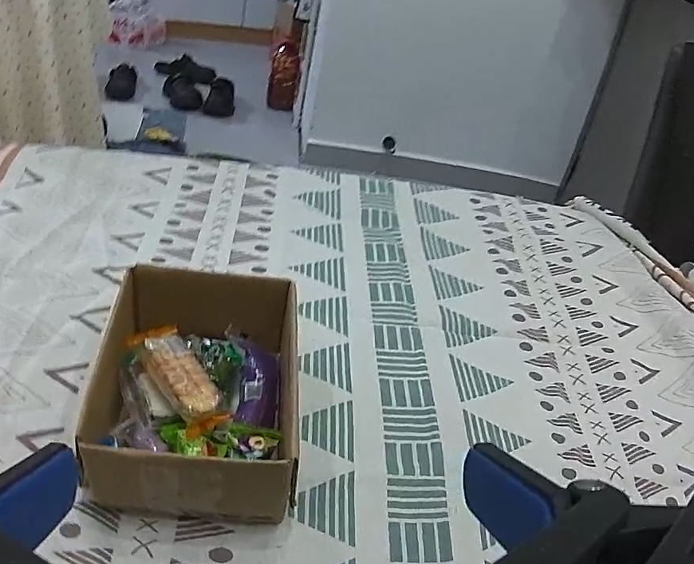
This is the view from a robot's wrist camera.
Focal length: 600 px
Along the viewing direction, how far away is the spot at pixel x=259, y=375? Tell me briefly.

About 492mm from the camera.

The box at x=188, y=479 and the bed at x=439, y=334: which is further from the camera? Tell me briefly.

I'd go with the bed.

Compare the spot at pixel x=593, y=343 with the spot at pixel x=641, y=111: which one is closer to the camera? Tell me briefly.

The spot at pixel x=593, y=343, I think.

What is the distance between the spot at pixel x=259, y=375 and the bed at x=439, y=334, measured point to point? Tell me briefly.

Around 241mm.

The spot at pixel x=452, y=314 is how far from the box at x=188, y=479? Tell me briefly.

approx 400mm

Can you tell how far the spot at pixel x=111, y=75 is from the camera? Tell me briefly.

2016mm from the camera.

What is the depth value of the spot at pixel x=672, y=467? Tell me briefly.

Close to 546mm.

